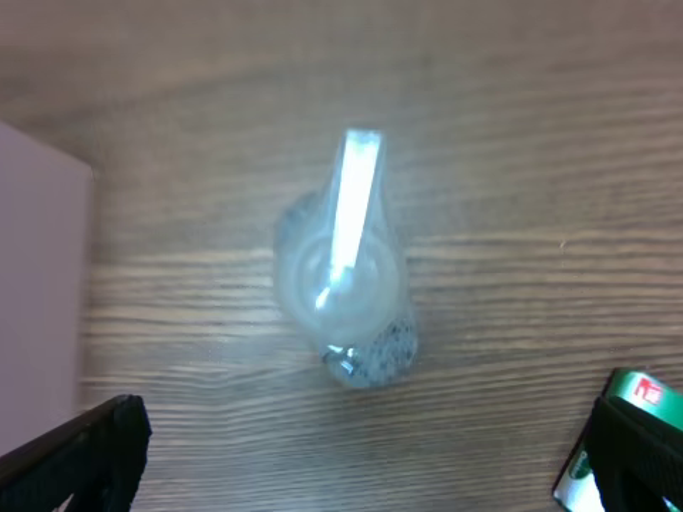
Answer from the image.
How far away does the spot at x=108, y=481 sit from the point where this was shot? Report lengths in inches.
3.4 inches
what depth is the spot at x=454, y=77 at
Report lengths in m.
0.291 meters
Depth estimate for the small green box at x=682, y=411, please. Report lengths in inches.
9.4 inches
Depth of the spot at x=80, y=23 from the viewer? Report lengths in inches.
11.9 inches
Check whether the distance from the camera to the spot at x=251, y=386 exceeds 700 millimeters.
No
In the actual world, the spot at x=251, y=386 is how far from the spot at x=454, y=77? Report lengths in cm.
23.0 centimeters
